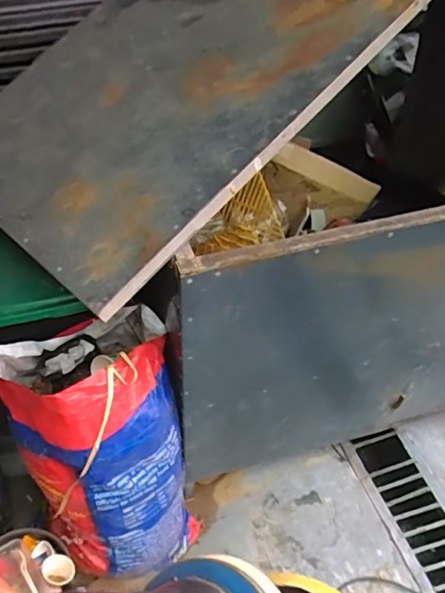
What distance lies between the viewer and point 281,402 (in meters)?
1.239

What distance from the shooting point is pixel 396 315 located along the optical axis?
112.7cm

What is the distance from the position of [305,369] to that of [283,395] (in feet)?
0.328

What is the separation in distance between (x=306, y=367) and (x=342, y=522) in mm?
719

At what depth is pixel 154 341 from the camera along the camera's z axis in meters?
1.020

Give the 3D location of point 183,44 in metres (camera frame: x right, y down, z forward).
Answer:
(-0.094, -0.575, 1.165)

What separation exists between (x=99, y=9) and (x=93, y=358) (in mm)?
1178

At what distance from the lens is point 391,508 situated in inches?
63.96

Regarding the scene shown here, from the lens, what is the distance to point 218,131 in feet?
3.061

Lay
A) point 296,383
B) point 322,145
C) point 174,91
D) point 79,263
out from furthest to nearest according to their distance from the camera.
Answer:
point 322,145 → point 296,383 → point 174,91 → point 79,263

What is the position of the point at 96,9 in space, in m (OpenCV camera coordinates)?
(-0.406, -0.909, 1.600)

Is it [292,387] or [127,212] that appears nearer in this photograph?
[127,212]

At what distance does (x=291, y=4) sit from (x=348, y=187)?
17.45 inches

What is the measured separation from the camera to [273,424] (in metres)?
1.318

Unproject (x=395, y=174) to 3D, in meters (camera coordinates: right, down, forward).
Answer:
(0.432, -0.302, 1.306)

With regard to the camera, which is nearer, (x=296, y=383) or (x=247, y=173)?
(x=247, y=173)

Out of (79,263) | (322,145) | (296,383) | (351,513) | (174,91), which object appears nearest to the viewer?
(79,263)

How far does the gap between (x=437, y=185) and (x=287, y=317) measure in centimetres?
51.9

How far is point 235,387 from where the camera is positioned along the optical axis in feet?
3.652

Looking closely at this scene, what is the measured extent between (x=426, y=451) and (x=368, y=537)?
1.278ft

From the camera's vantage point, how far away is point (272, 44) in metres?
1.041

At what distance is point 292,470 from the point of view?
1676 millimetres

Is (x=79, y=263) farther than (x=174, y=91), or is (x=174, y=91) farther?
(x=174, y=91)
